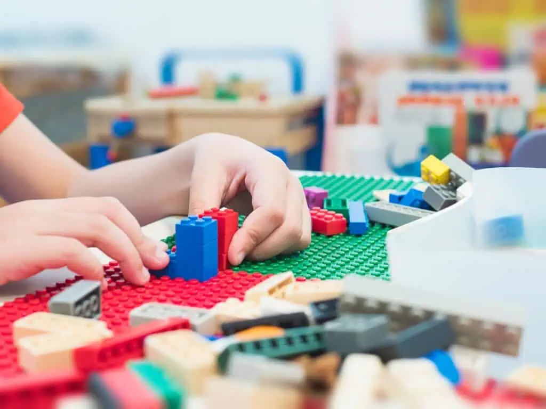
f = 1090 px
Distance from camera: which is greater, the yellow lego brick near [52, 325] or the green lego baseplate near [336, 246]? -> The green lego baseplate
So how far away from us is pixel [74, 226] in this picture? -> 574 millimeters
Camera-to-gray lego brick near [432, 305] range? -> 449 millimeters
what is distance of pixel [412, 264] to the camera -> 486 millimeters
